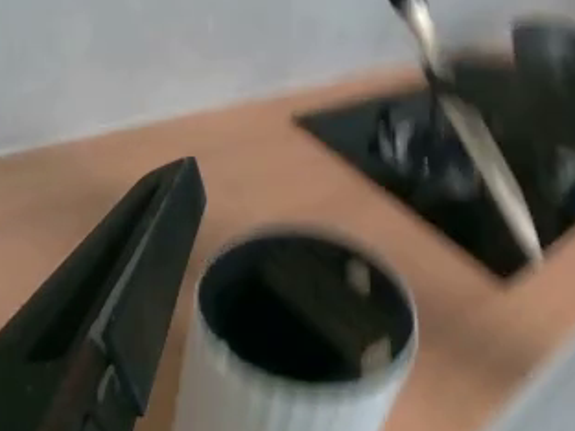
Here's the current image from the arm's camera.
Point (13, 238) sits 65.4 cm from the camera.
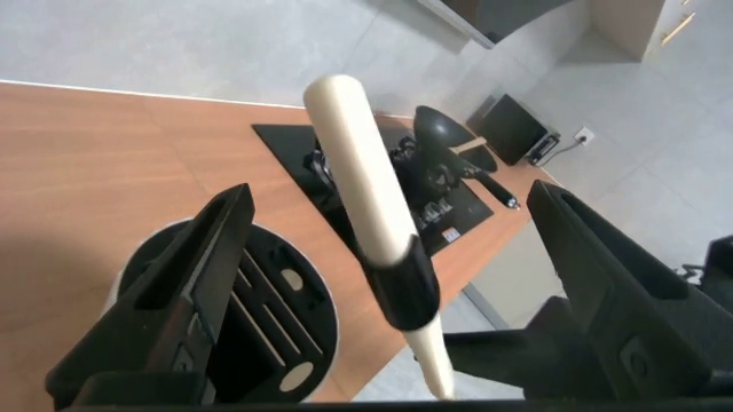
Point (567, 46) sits 180.8 cm from the camera.
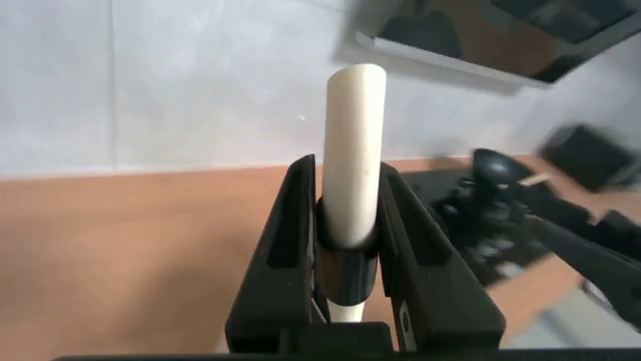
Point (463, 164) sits 125.9 cm from the camera.
